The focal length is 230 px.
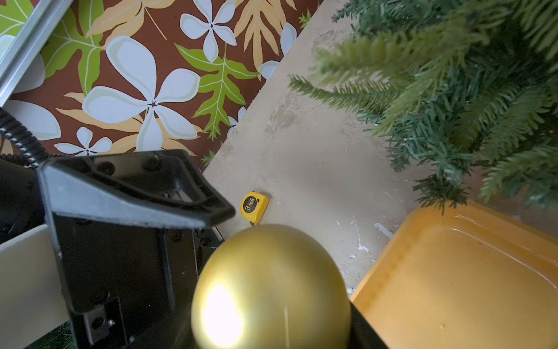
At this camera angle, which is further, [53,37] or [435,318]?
[53,37]

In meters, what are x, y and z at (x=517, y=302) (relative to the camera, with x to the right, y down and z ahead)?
(0.255, 0.129, 0.250)

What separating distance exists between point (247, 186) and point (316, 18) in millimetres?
476

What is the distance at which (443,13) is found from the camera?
0.131 m

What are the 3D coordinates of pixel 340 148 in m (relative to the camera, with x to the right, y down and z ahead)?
(0.118, -0.046, 0.445)

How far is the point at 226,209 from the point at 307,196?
36.6 centimetres

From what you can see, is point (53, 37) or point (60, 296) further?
point (53, 37)

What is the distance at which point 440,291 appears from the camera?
0.285 m

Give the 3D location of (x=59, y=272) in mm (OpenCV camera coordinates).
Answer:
(-104, 43, 101)

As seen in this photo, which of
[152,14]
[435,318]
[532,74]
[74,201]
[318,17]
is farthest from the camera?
[318,17]

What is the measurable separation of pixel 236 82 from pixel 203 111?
0.413 feet

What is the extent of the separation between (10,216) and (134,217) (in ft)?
0.393

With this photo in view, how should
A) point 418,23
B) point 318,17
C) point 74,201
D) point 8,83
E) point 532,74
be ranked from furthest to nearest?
point 318,17, point 8,83, point 532,74, point 418,23, point 74,201

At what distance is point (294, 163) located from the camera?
491mm

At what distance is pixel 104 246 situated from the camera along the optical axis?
0.111 metres

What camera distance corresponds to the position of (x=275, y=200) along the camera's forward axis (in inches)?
18.86

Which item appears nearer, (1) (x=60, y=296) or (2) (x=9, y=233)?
(1) (x=60, y=296)

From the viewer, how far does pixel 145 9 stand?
47.2 cm

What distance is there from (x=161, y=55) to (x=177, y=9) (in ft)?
0.318

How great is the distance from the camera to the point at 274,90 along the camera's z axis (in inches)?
24.60

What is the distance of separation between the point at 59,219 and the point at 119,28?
0.516 meters

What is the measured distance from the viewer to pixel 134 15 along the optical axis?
46.4 cm

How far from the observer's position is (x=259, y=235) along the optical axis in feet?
0.250
